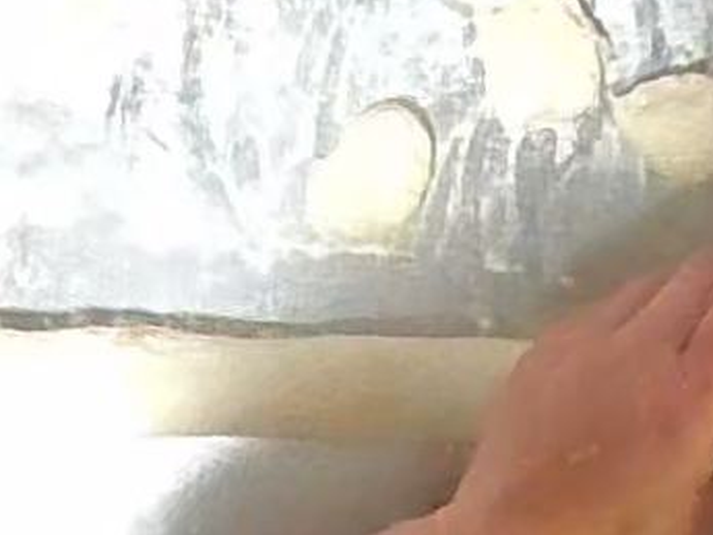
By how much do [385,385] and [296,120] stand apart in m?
0.110

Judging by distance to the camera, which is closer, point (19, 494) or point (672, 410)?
point (672, 410)

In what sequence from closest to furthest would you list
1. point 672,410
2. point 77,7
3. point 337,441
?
point 672,410 → point 337,441 → point 77,7

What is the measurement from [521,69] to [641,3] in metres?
0.054

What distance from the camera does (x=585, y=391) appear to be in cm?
33.6

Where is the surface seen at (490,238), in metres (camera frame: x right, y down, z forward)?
(0.052, -0.011, 0.457)

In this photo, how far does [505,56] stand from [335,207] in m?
0.087

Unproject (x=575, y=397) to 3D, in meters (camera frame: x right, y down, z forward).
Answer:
(0.063, 0.037, 0.338)

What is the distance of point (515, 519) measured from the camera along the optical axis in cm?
33.3

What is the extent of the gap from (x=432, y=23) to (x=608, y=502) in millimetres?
210

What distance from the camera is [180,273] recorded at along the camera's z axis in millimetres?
472

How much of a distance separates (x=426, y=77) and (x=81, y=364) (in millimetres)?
171

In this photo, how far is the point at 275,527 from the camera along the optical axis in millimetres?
440

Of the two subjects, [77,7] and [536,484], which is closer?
[536,484]

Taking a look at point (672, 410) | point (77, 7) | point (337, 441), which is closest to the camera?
point (672, 410)

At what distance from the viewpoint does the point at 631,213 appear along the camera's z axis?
0.447m

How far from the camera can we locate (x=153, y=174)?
0.473 m

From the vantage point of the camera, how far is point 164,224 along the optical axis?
1.551 ft

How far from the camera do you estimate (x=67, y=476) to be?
1.528 ft

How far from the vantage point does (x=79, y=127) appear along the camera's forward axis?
480 mm

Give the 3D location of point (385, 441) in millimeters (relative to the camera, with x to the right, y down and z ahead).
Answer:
(11, 63, 434)

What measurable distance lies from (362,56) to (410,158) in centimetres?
4.6

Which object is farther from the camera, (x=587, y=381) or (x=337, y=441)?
(x=337, y=441)
